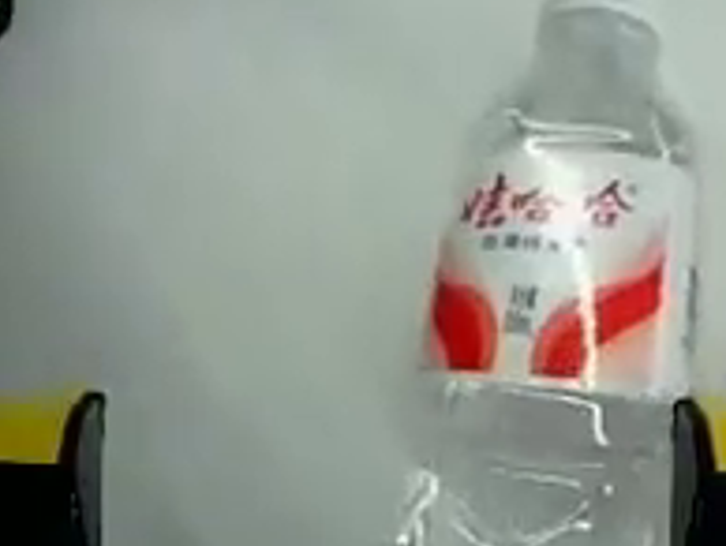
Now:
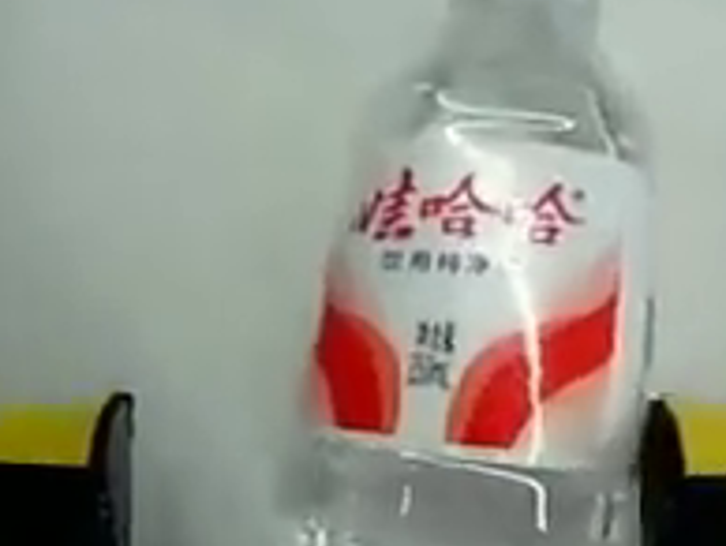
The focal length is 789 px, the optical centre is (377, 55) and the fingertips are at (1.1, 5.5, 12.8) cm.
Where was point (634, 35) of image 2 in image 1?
[690, 64]
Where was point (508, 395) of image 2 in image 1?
[576, 339]
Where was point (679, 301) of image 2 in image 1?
[718, 272]
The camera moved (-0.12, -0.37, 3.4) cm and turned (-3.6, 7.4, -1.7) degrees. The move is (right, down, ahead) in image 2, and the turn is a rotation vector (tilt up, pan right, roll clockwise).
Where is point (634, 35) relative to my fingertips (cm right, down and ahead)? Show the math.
Same point in image 1: (690, 64)
Lens distortion: too large to triangulate
Depth by eye: about 19.2 cm
Right of the camera: about 6.5 cm
Down from the camera: about -0.5 cm
Offset = (right, down, depth) - fingertips = (6.5, -0.5, 19.2) - (1.1, 5.5, 12.8) = (5.4, -6.0, 6.4) cm
Between the fingers? no
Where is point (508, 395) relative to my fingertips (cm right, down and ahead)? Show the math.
Same point in image 1: (576, 339)
Lens distortion: significant, but it mostly cancels in the depth
With the camera's turn undone = (576, 339) rotated by (3.6, -7.4, 1.7) degrees = (460, 282)
Disparity in y = 282 - 395 = -113 px
Pixels from centre = 282 - 55 = 227 px
Depth = (focal length * move down - pixels from centre * move ahead) / disparity = (789 * (-0.37) - 227 * 3.4) / (-113) = (-291.93 - 771.8) / (-113) = -1063.73 / (-113) = 9.4 cm
Right of the camera: about 1.7 cm
Down from the camera: about 4.4 cm
Offset = (right, down, depth) - fingertips = (1.7, 4.4, 9.4) - (1.1, 5.5, 12.8) = (0.6, -1.1, -3.4) cm
Between the fingers? maybe
